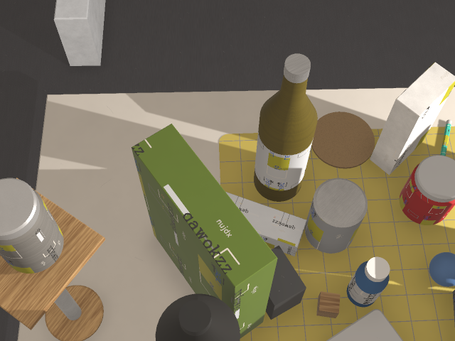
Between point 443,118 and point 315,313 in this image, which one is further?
point 443,118

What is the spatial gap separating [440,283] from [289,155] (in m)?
0.285

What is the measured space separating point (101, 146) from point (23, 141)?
1.161m

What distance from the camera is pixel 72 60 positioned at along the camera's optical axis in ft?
7.215

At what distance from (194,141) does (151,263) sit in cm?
21.6

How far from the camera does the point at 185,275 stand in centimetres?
90.3

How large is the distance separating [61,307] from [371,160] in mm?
520

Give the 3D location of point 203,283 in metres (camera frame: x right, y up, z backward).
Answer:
(-0.030, -0.141, -0.805)

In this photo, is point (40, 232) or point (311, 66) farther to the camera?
point (311, 66)

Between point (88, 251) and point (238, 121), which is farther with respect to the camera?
point (238, 121)

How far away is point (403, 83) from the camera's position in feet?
7.251

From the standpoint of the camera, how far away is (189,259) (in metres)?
0.800

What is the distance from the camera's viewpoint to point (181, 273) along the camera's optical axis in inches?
36.75

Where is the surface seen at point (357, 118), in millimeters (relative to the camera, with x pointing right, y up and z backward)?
(213, 86, -1054)

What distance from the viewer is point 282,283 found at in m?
0.853

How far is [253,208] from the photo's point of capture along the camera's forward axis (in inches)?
36.99

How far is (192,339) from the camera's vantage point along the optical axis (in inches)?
24.03

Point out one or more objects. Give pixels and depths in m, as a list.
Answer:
- block (328, 305): 0.888 m
- ball (443, 269): 0.894 m
